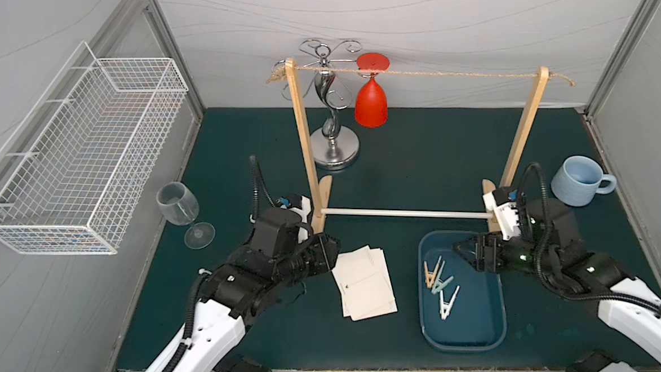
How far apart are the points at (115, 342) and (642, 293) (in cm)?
97.0
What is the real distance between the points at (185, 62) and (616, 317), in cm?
111.5
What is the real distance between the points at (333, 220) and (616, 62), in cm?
87.0
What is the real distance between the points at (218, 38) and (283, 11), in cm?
18.7
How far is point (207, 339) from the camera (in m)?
0.492
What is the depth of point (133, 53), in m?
0.956
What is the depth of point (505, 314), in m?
0.795
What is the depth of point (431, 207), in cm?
101.4
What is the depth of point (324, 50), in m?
0.895
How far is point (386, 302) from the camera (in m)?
0.874
